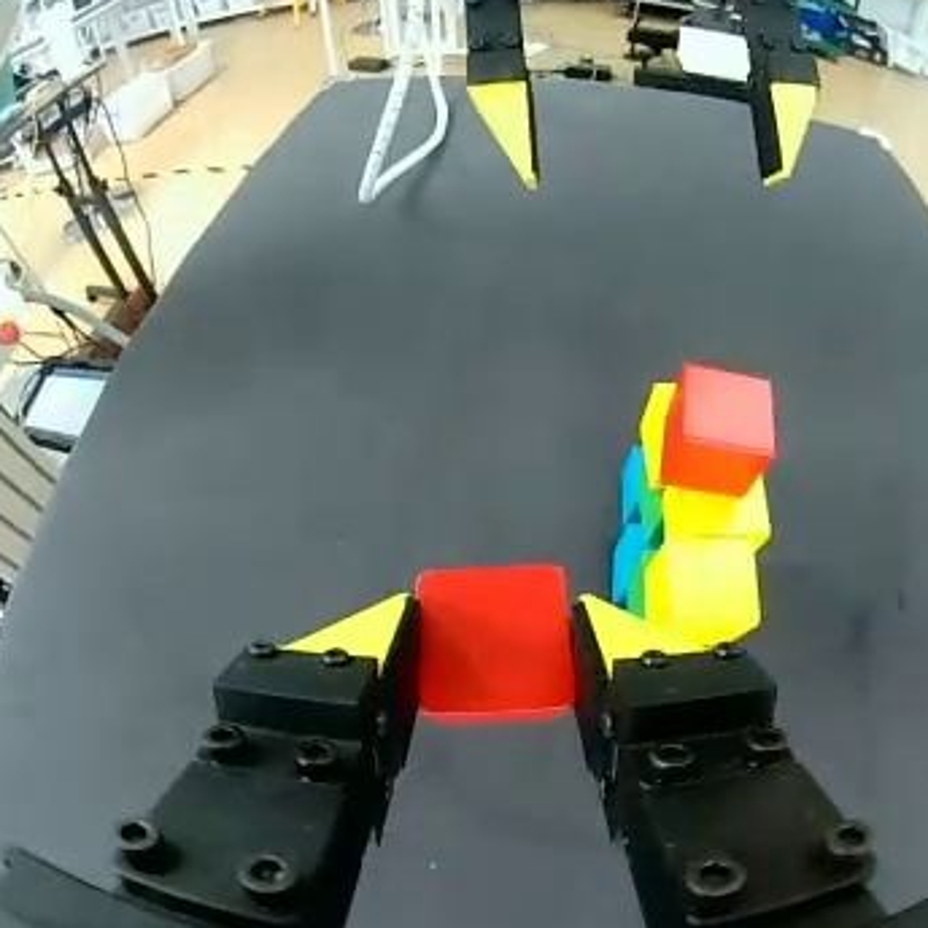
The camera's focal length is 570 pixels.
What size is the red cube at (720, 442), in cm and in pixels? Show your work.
Physical span: about 3.8 cm
Opposite edges: (712, 490), (733, 373)
Span in pixels = sqrt((733 - 712)^2 + (490 - 373)^2) = 119 px
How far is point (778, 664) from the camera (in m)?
0.223
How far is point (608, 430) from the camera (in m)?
0.302
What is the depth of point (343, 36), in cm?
280.2
